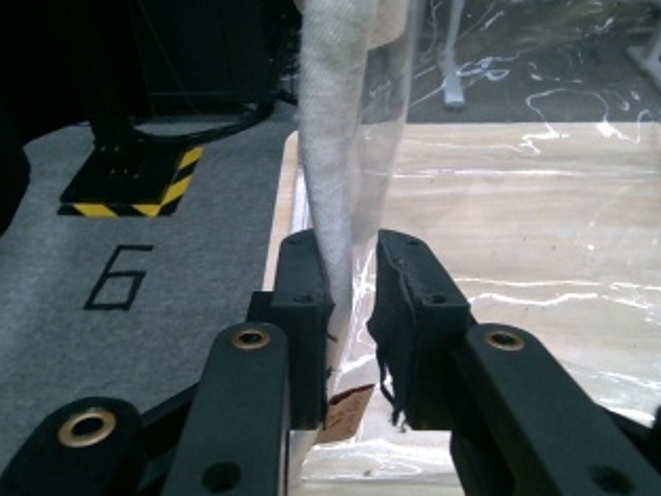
**closer to camera: pixel [474, 421] or pixel [32, 195]?**
pixel [474, 421]

**distance from camera to pixel [189, 212] in feet? Number only.**
4.2

**the depth at pixel [214, 60] in feet? Number only.**
4.8

**Pixel [72, 123] is how far from the camera in feet? Number only.**
4.8

**Is pixel [267, 161] or is pixel [231, 260] the farther one from the camera?**
pixel [267, 161]

**Straight-line distance, pixel [474, 421] to pixel [72, 123] in feet? Number only.**
5.6

